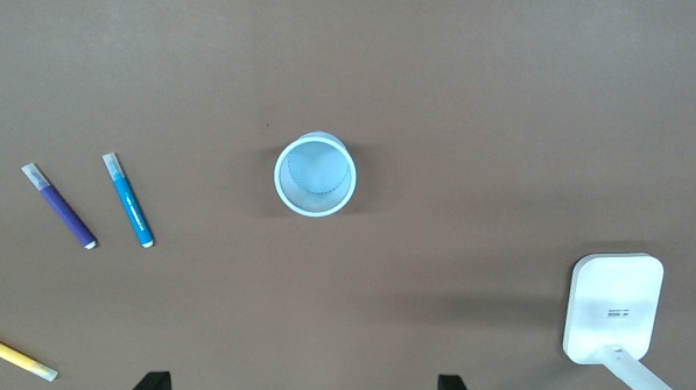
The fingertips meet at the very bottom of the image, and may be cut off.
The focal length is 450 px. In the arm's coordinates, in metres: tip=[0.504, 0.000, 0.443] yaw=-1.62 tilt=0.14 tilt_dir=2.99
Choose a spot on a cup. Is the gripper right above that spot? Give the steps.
Cup: pixel (315, 168)
Going straight down, the gripper lands at: (332, 182)
Gap right in the picture ≈ -0.022 m
Gap up in the picture ≈ 0.019 m
Picture right, in the arm's axes = (cos(yaw), sin(yaw)) = (cos(-1.62), sin(-1.62)) = (-0.049, -0.999)
Picture up, in the arm's axes = (-sin(yaw), cos(yaw)) = (0.999, -0.049)
Move = gap right × picture right + gap up × picture up = -0.022 × (-0.049, -0.999) + 0.019 × (0.999, -0.049) = (0.020, 0.021) m
New position = tip + move = (0.504, 0.000) + (0.020, 0.021) = (0.524, 0.021) m
Length of the move = √(0.020² + 0.021²) = 0.029 m
Lined up (within 0.02 m)? 0.029 ≥ 0.02, so no
